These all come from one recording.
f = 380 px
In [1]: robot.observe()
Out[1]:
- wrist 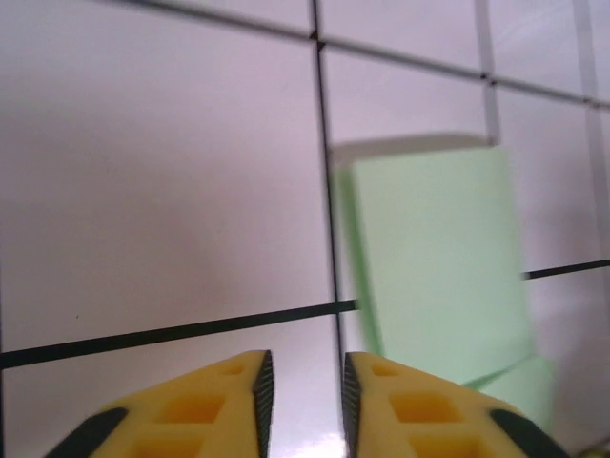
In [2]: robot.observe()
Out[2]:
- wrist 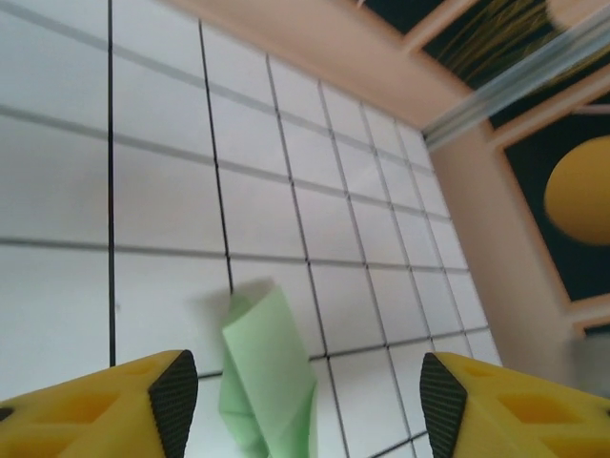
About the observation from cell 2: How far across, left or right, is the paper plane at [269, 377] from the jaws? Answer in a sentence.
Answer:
The left/right gap between the gripper fingers and the paper plane at [269, 377] measures 32 millimetres to the left.
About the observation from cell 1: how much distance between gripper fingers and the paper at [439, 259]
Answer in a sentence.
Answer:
The straight-line distance between the gripper tips and the paper at [439, 259] is 94 millimetres.
